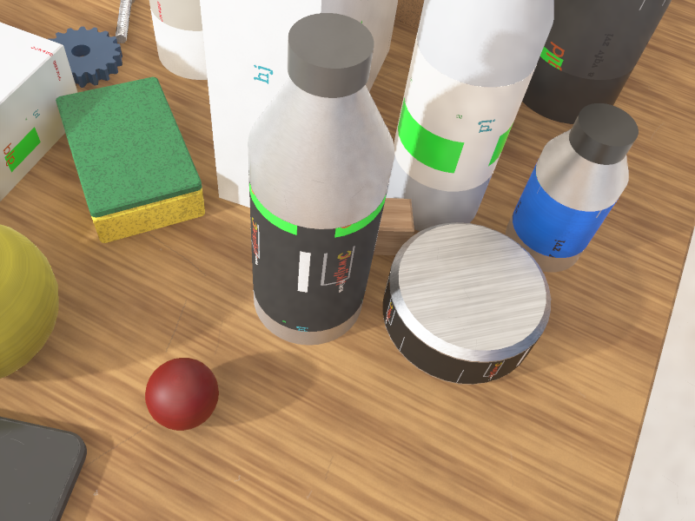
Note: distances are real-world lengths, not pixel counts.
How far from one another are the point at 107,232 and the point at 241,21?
0.479 ft

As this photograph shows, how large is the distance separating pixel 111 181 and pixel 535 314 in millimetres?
236

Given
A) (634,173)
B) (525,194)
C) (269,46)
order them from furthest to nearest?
1. (634,173)
2. (525,194)
3. (269,46)

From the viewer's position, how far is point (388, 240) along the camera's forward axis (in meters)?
0.384

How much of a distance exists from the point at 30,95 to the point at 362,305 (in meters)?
0.222

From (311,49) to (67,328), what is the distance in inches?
8.24

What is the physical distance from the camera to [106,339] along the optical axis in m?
0.351

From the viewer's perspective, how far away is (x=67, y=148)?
1.380 ft

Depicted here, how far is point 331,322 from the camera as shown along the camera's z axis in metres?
0.344

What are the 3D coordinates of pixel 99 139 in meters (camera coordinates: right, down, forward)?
(-0.142, -0.069, 0.387)

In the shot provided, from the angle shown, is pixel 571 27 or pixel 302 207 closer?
pixel 302 207

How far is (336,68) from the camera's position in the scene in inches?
8.95

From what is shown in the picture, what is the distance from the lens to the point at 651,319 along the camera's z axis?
1.278 feet

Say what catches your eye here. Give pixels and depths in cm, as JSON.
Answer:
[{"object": "ball", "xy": [182, 393], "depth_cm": 30.4}, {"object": "bottle", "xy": [573, 187], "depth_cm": 34.5}, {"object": "bolt", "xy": [123, 21], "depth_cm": 47.9}]

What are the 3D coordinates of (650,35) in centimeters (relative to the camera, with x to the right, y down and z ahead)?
(19.1, -14.2, 42.8)

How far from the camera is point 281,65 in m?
0.312

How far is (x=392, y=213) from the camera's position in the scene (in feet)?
1.253

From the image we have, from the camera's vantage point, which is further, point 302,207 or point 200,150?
point 200,150
